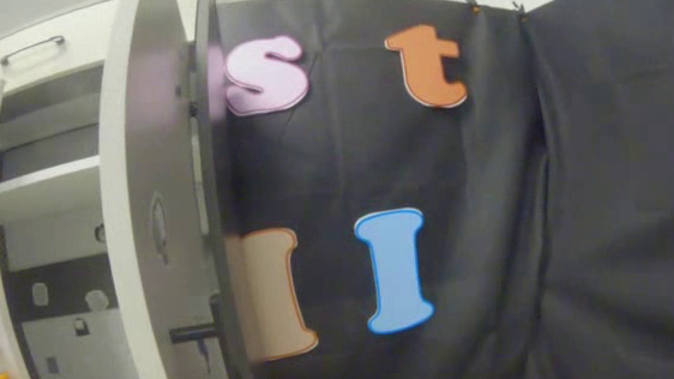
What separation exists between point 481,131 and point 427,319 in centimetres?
41.6

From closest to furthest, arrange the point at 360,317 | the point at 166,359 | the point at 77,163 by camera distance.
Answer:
1. the point at 166,359
2. the point at 77,163
3. the point at 360,317

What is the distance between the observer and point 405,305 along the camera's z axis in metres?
0.645

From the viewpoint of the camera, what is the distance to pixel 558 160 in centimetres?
65.5

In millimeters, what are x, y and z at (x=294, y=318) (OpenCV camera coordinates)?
(-76, 249, 631)

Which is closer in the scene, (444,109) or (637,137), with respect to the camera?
(637,137)

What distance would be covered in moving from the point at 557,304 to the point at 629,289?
16.9cm

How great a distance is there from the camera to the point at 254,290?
62.8cm

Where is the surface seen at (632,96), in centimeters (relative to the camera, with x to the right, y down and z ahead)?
(48.3, -21.8, 50.4)

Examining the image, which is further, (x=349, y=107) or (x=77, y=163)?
(x=349, y=107)

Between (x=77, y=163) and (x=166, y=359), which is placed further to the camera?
(x=77, y=163)

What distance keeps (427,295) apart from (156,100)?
0.585 m

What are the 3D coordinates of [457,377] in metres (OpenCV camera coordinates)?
(0.240, 0.413, 0.653)

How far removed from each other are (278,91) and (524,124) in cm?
46.6

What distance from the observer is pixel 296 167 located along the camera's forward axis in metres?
0.672

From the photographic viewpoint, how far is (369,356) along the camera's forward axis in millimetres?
641

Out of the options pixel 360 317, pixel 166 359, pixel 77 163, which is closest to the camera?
pixel 166 359

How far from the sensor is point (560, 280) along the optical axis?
614mm

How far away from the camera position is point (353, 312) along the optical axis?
64.3 centimetres

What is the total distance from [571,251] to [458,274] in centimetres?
21.8

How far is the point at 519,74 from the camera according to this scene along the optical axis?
2.336ft

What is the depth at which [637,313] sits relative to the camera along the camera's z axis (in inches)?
17.65

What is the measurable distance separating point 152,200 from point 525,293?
0.692 meters
